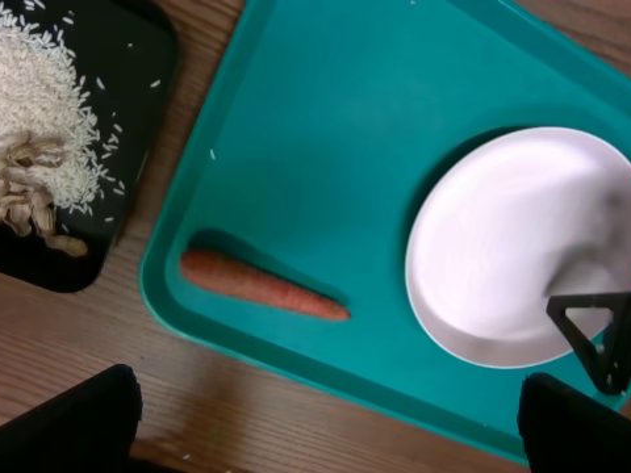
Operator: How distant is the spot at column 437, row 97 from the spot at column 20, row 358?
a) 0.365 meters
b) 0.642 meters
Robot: a)
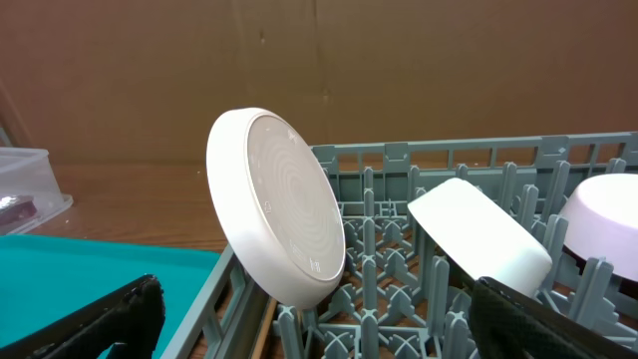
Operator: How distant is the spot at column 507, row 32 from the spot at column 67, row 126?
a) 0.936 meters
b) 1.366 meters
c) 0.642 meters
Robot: a)
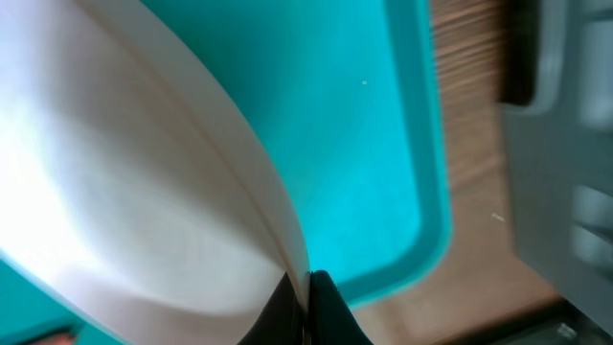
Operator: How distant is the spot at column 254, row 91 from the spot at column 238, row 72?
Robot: 0.011 meters
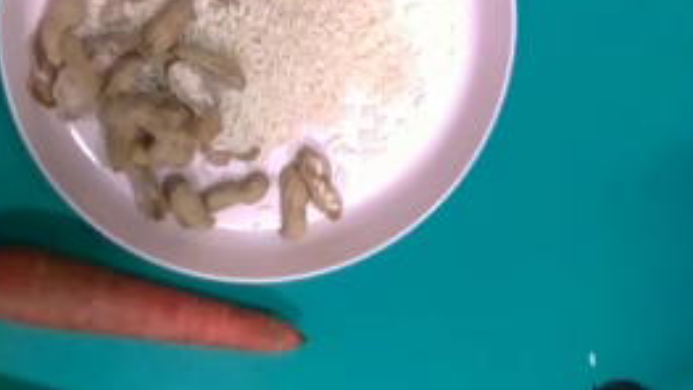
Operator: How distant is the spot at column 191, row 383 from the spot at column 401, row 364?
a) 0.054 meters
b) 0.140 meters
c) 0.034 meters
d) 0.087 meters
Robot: d)
